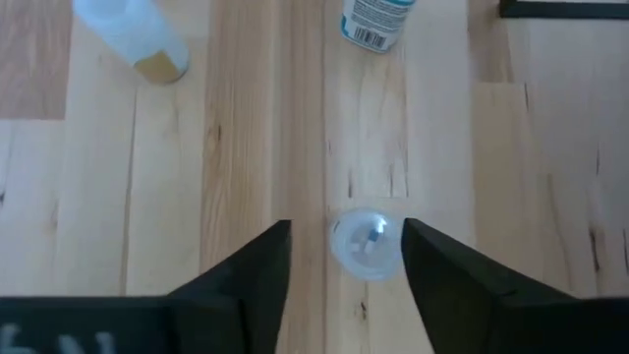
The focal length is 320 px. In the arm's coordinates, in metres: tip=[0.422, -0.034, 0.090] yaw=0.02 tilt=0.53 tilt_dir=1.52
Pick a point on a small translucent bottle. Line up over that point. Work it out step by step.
Small translucent bottle: at (366, 241)
Where the gripper would land: (329, 232)
Offset right in the image ~ 0.024 m
Offset up in the image ~ -0.005 m
Image right, in the arm's axes = (cos(yaw), sin(yaw)) = (cos(0.02), sin(0.02)) = (1.000, 0.020)
Image up, in the arm's axes = (-sin(yaw), cos(yaw)) = (-0.020, 1.000)
Move = offset right * image right + offset up * image up = 0.024 * (1.000, 0.020) + (-0.005) * (-0.020, 1.000) = (0.024, -0.005) m
Goal = tip + move = (0.422, -0.034) + (0.024, -0.005) = (0.446, -0.039) m
Length of the move = sqrt(0.024**2 + (-0.005)**2) = 0.025 m
Lined up before the move (within 0.02 m)? 0.025 >= 0.02, so no
